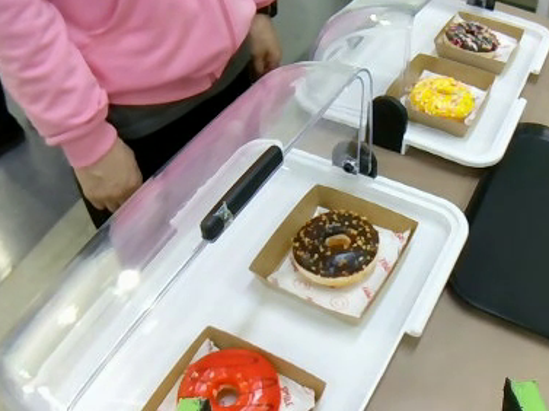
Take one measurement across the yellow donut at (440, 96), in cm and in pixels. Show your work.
Real size ~ 9.2 cm
Opposite edges: (410, 90), (473, 103)
Apparent size = sqrt((473 - 410)**2 + (103 - 90)**2) = 64 px
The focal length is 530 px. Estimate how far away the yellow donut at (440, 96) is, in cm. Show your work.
Depth = focal length * real size / apparent size = 530 * 9.2 / 64 = 76.2 cm
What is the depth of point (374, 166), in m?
0.618
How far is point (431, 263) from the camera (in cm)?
56.7
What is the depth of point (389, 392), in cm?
48.0
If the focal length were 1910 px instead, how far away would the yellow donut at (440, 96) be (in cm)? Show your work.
Depth = focal length * real size / apparent size = 1910 * 9.2 / 64 = 274.6 cm
